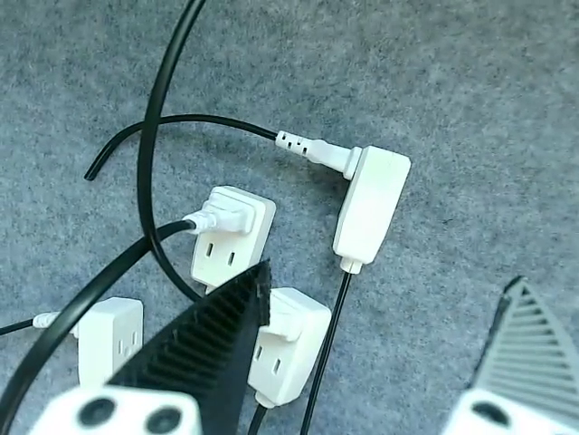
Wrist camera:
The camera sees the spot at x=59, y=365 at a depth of 0.24m.
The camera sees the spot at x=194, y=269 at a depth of 0.20m.
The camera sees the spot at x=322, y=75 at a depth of 0.19m.
